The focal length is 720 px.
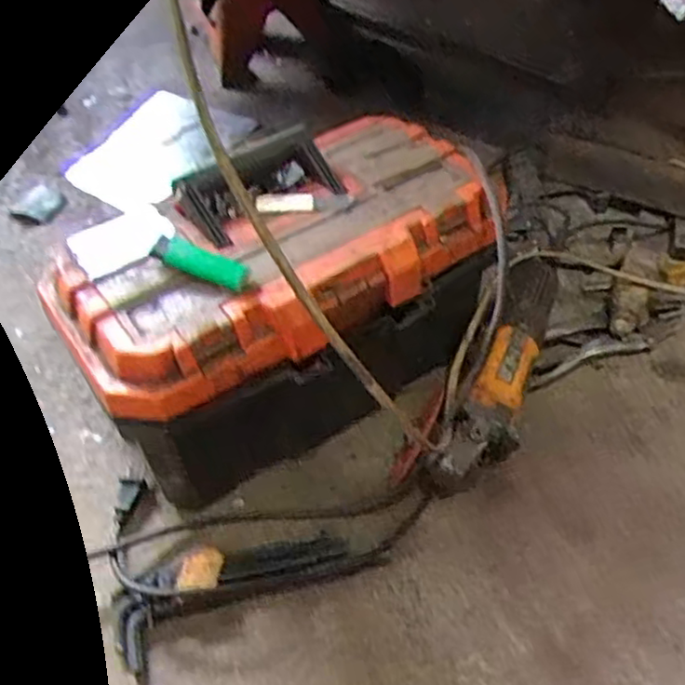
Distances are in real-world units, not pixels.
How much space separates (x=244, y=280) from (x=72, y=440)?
0.983ft

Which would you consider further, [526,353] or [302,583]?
[526,353]

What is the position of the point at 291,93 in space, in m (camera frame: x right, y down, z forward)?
(-0.092, -0.452, 1.304)

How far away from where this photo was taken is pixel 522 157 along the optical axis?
981mm

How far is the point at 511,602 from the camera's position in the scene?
23.21 inches

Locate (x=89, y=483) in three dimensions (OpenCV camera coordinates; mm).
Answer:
(-240, 134, 683)

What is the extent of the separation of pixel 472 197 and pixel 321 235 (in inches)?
5.30

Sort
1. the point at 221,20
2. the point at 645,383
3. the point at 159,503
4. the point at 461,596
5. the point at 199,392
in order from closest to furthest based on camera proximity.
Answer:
1. the point at 199,392
2. the point at 461,596
3. the point at 159,503
4. the point at 645,383
5. the point at 221,20

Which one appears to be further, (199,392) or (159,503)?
(159,503)

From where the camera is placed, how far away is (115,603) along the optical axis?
59.0 cm

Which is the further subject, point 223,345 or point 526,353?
point 526,353

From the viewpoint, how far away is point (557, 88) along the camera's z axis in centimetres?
127.8

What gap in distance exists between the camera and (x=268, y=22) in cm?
138.4

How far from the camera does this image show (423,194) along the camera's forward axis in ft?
2.031

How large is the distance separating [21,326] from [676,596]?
2.401 ft

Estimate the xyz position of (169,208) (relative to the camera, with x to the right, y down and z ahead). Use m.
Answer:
(-0.152, -0.118, 0.634)

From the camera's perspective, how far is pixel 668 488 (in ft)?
2.178

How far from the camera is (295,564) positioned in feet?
2.000

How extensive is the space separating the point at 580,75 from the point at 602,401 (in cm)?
77.6

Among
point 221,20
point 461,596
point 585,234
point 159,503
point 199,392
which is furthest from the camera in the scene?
point 221,20

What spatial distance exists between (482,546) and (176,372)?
304mm

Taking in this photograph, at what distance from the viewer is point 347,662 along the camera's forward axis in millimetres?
558

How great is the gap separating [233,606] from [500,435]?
0.881 ft
